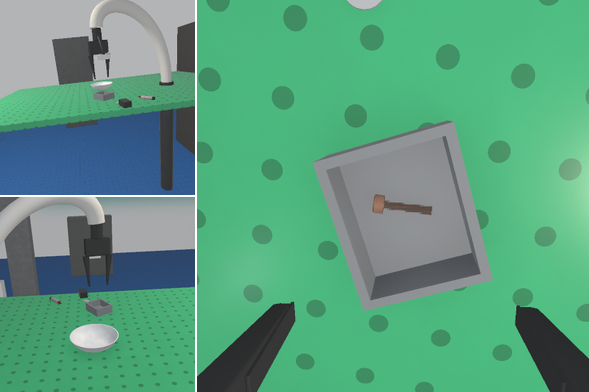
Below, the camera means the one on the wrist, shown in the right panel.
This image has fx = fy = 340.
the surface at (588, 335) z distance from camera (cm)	23
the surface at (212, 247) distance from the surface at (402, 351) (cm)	15
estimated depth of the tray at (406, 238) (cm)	22
